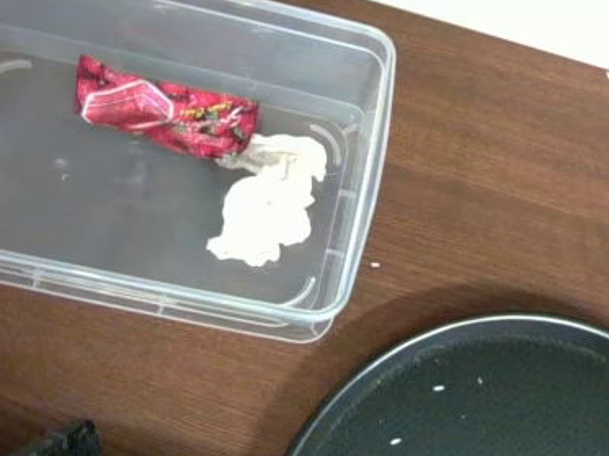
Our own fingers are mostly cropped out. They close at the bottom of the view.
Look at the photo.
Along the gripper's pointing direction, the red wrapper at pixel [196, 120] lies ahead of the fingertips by 314 millimeters.
